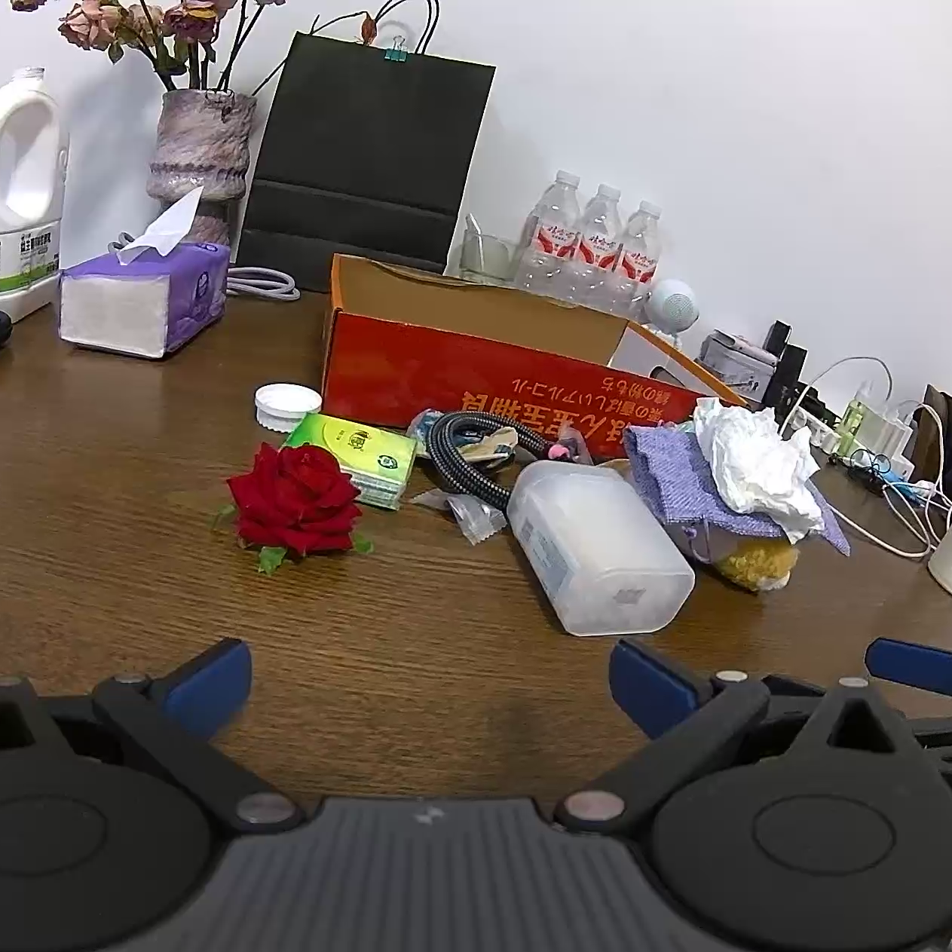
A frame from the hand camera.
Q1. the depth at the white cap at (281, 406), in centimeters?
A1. 32.2

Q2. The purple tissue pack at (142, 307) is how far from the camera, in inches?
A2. 13.9

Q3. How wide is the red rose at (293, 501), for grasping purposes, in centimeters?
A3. 5.1

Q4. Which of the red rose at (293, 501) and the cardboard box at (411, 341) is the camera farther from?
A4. cardboard box

